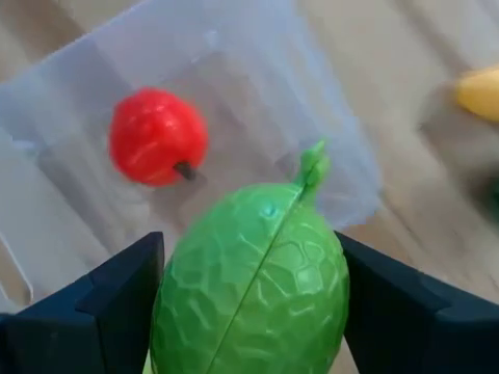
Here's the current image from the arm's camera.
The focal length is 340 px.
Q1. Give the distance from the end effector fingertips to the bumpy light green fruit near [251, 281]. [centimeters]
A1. About 3.8 centimeters

